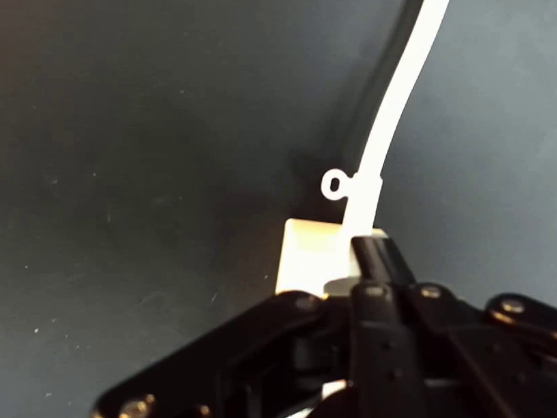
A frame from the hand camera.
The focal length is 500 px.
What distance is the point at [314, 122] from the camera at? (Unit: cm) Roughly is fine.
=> 23 centimeters
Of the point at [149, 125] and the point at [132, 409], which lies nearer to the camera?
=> the point at [132, 409]
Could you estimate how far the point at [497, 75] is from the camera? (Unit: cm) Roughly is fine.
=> 22 centimeters
